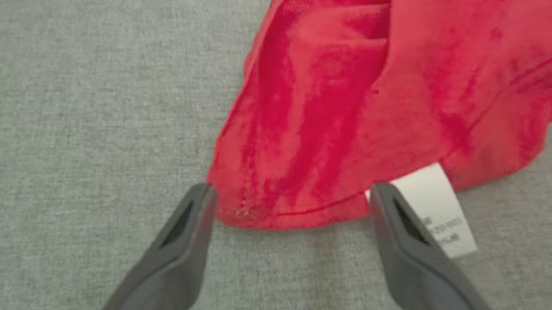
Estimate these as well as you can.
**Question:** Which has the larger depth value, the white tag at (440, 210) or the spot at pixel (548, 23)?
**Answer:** The spot at pixel (548, 23) is further away.

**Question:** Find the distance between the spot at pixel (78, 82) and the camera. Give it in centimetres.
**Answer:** Somewhere near 14.5cm.

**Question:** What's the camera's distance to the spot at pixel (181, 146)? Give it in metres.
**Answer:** Close to 0.134m.

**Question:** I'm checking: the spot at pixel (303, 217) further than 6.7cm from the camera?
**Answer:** Yep.

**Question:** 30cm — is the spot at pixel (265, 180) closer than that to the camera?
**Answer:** Yep.

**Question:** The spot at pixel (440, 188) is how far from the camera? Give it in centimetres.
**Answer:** The depth is 11.7cm.

